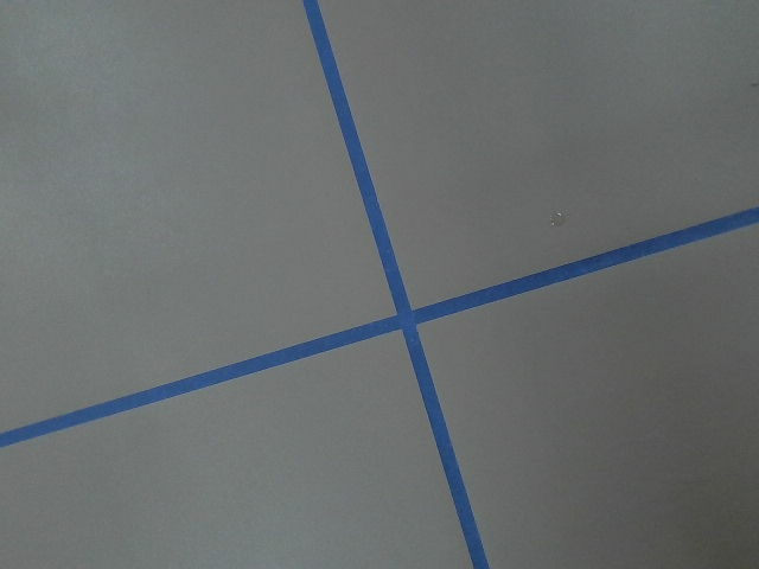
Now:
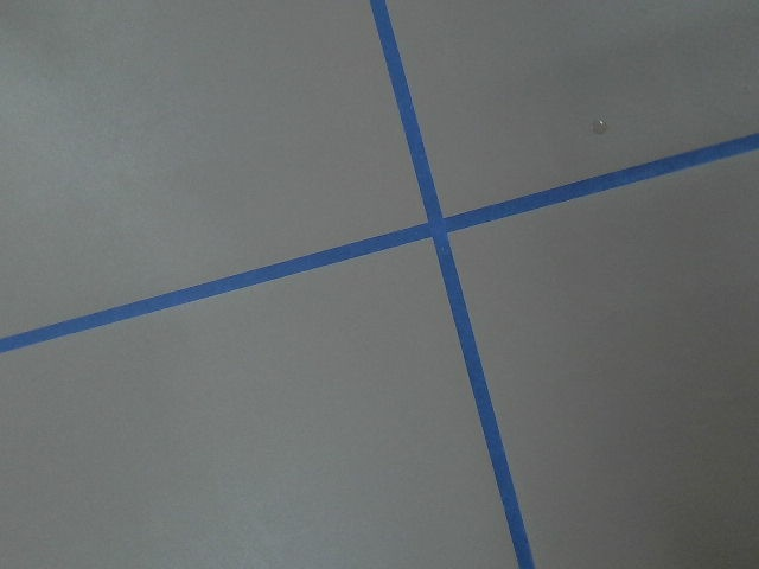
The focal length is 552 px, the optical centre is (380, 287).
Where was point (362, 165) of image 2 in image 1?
[331, 261]
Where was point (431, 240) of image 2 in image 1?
[400, 331]
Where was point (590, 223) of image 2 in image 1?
[553, 312]
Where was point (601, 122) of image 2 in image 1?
[560, 215]
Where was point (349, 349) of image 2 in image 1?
[325, 439]
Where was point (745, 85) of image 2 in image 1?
[696, 176]
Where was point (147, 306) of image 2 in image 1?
[128, 402]
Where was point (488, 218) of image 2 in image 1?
[454, 309]
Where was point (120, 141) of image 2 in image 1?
[97, 243]
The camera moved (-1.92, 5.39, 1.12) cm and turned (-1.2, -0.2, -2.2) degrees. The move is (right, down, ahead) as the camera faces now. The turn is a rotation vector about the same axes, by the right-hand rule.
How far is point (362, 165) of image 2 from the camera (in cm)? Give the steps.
In image 1: (331, 261)
Lens distortion: small
With the camera's turn undone = (331, 261) rotated by (1.2, 0.2, 2.2) degrees = (334, 248)
Shift in y = 248 - 165 = 83 px
Pixels from centre = 248 - 287 = -39 px
Depth = (focal length · move down - pixels from centre · move ahead) / shift = (552 · 5.39 - (-39) · 1.12) / 83 = (2975.28 - (-43.68)) / 83 = 3018.96 / 83 = 36.4 cm
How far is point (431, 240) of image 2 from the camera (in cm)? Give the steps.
In image 1: (400, 331)
Lens distortion: small
With the camera's turn undone = (400, 331) rotated by (1.2, 0.2, 2.2) degrees = (400, 320)
Shift in y = 320 - 240 = 80 px
Pixels from centre = 320 - 287 = 33 px
Depth = (focal length · move down - pixels from centre · move ahead) / shift = (552 · 5.39 - 33 · 1.12) / 80 = (2975.28 - 36.96) / 80 = 2938.32 / 80 = 36.7 cm
